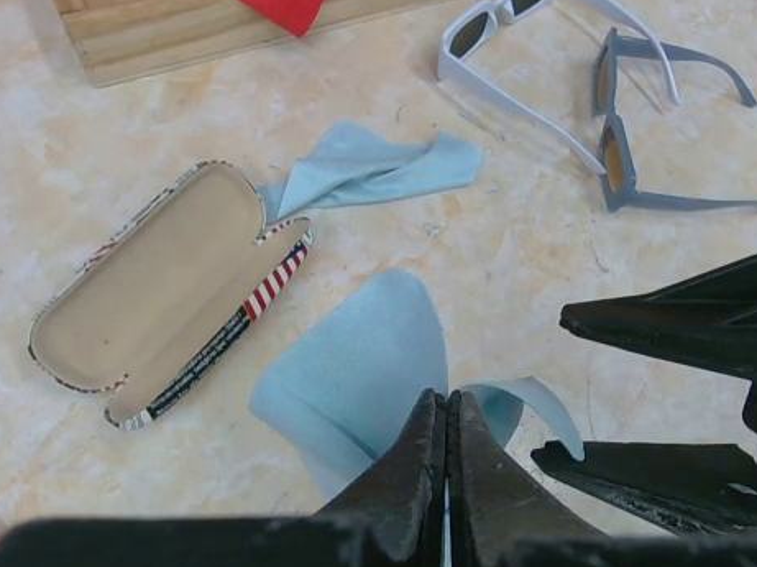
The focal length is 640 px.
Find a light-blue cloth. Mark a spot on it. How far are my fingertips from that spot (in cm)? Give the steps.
Where the fingertips would meet: pixel (450, 409), depth ≈ 14.9 cm
Light-blue cloth: pixel (352, 168), depth ≈ 42.8 cm
Forward = object depth − fingertip depth = 42.8 − 14.9 = 27.9 cm
Right of the fingertips ≈ -6.4 cm
Down from the fingertips ≈ -12.4 cm
Straight-line distance = √(forward² + right² + down²) = √(27.9² + (-6.4)² + (-12.4)²) = 31.2 cm
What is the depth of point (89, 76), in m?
0.44
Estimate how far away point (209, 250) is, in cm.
40.8
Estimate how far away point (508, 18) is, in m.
0.52
